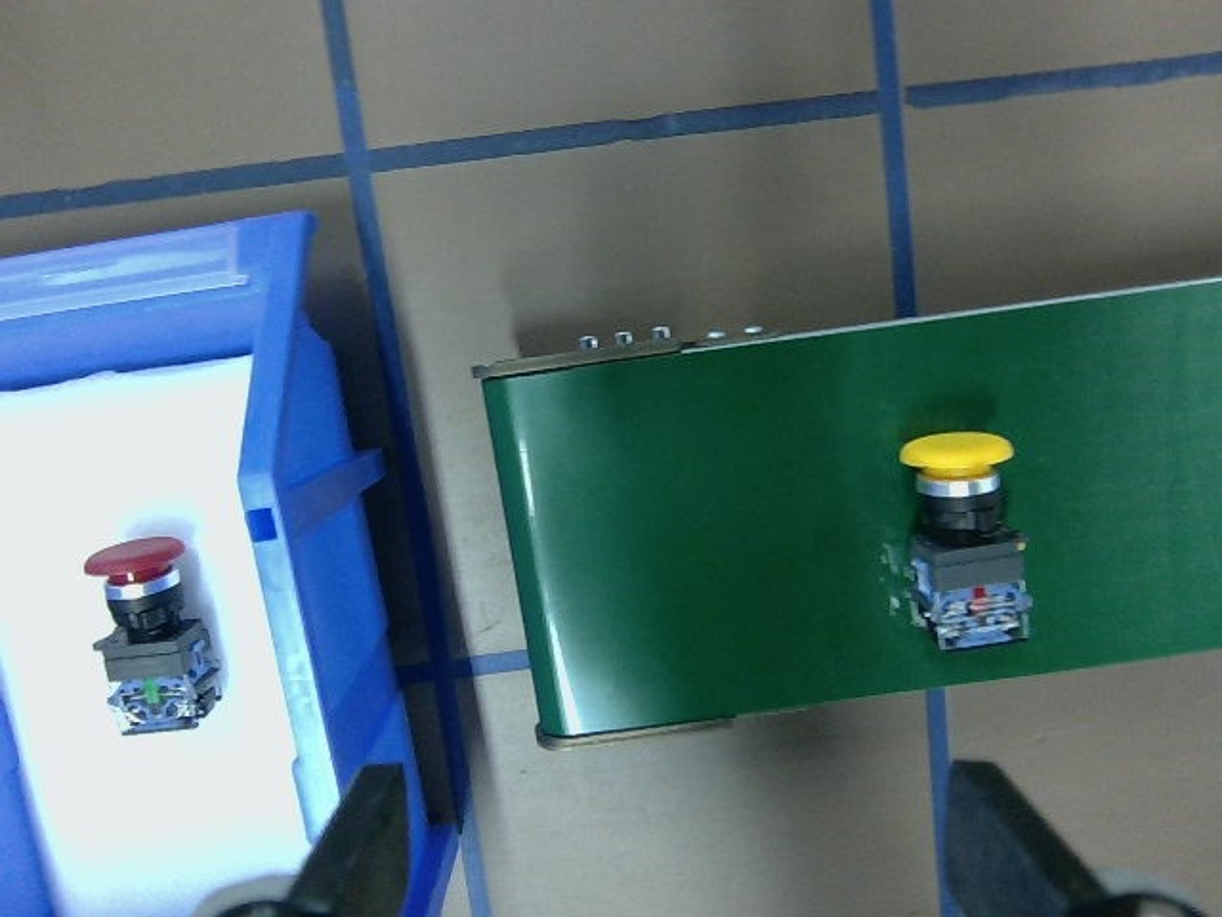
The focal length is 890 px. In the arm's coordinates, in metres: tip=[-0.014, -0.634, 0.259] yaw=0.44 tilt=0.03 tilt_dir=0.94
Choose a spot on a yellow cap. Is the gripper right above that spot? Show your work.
Yellow cap: pixel (951, 457)
Going straight down, the gripper lands at: (639, 556)
Error right in the picture ≈ 0.116 m
Error up in the picture ≈ 0.039 m
Picture right, in the arm's axes = (cos(yaw), sin(yaw)) = (cos(0.44), sin(0.44)) = (0.905, 0.426)
Picture up, in the arm's axes = (-sin(yaw), cos(yaw)) = (-0.426, 0.905)
Move = error right * picture right + error up * picture up = 0.116 * (0.905, 0.426) + 0.039 * (-0.426, 0.905) = (0.088, 0.085) m
New position = tip + move = (-0.014, -0.634) + (0.088, 0.085) = (0.074, -0.549) m
Distance to move = sqrt(0.088^2 + 0.085^2) = 0.122 m
Lined up (within 0.02 m)? 0.122 >= 0.02, so no
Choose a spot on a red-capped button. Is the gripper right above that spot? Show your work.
Red-capped button: pixel (146, 558)
Going straight down, the gripper lands at: (639, 556)
Error right in the picture ≈ -0.202 m
Error up in the picture ≈ 0.001 m
Picture right, in the arm's axes = (cos(yaw), sin(yaw)) = (cos(0.44), sin(0.44)) = (0.905, 0.426)
Picture up, in the arm's axes = (-sin(yaw), cos(yaw)) = (-0.426, 0.905)
Move = error right * picture right + error up * picture up = -0.202 * (0.905, 0.426) + 0.001 * (-0.426, 0.905) = (-0.183, -0.085) m
New position = tip + move = (-0.014, -0.634) + (-0.183, -0.085) = (-0.197, -0.719) m
Distance to move = sqrt((-0.183)^2 + (-0.085)^2) = 0.202 m
Lined up (within 0.02 m)? 0.202 >= 0.02, so no
